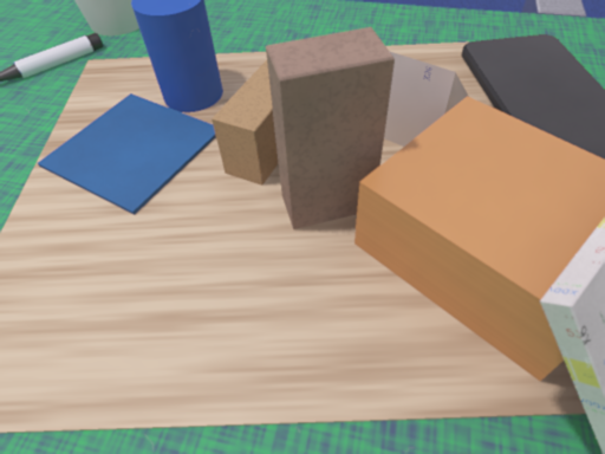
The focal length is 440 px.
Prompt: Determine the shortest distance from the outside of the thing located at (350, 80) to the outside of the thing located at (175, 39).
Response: roughly 3.9 inches

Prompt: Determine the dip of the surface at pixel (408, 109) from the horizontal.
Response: roughly 90°

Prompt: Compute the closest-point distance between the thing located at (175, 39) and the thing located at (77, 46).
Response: roughly 3.4 inches

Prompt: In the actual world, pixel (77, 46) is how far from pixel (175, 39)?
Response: roughly 5.3 inches

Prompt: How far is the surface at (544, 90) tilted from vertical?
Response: roughly 90°

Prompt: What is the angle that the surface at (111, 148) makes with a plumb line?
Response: roughly 90°

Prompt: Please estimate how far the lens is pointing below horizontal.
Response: roughly 52°

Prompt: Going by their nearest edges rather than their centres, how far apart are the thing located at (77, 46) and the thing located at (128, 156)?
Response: roughly 3.0 inches

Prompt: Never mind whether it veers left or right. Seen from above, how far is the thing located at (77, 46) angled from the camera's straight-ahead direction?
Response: roughly 54°

